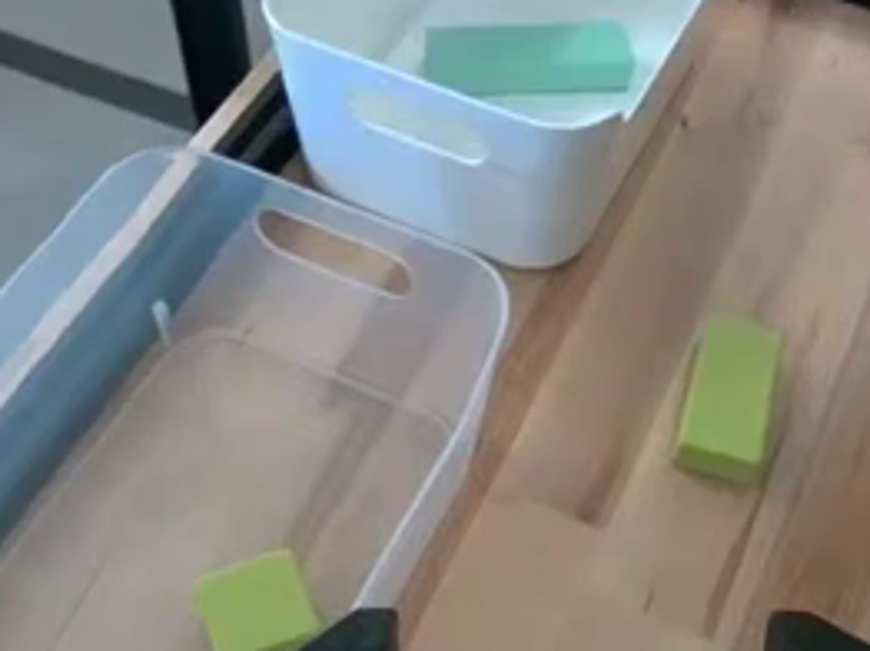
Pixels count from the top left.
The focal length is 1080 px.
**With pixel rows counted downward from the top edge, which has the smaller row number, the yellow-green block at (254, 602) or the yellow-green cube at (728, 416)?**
The yellow-green cube.

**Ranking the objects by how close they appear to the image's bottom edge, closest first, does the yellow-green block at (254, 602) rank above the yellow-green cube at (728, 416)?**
Yes.

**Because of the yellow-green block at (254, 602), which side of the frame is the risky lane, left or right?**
Left.

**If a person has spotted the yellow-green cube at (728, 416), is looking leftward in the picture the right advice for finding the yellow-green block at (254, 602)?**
Yes.

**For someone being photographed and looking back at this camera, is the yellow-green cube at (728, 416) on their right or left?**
Left.

